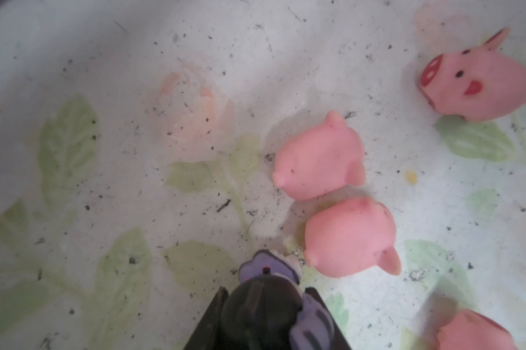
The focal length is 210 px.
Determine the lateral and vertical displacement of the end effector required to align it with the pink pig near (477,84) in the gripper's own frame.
4.1 inches to the right, 3.2 inches up
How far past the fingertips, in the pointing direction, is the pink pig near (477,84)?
About 2.0 inches
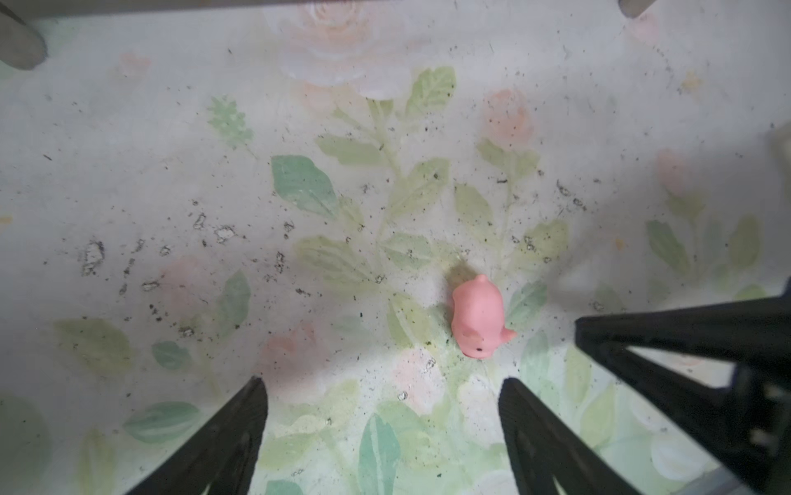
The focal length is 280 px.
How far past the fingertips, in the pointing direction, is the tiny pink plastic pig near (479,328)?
About 2.5 inches
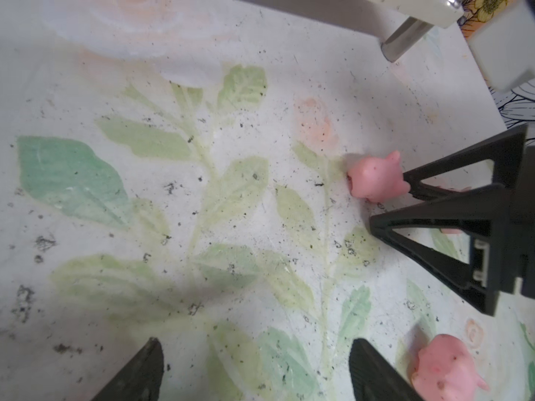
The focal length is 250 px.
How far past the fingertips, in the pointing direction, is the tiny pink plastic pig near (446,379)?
About 1.3 inches
